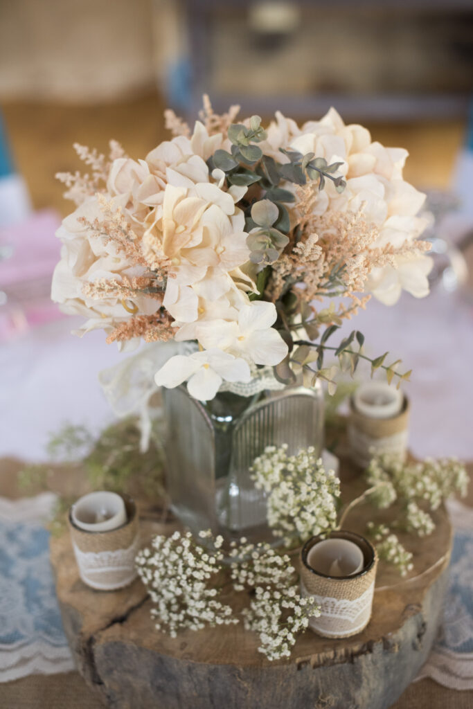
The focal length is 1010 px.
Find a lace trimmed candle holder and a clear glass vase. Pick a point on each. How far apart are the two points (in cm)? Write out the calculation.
Lace trimmed candle holder: pixel (341, 590), depth ≈ 66.2 cm
Clear glass vase: pixel (233, 453), depth ≈ 71.9 cm
Gap across the image ≈ 11.0 cm
Depth gap = 71.9 - 66.2 = 5.7 cm
Distance = √(gap across the image² + depth gap²) = √(11.0² + 5.7²) = 12.4 cm
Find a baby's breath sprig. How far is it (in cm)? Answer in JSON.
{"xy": [200, 590], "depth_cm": 68.7}
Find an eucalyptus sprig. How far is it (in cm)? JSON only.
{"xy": [317, 352], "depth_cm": 65.0}
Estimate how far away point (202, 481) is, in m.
0.751
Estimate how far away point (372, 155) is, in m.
0.660
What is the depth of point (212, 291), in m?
0.612
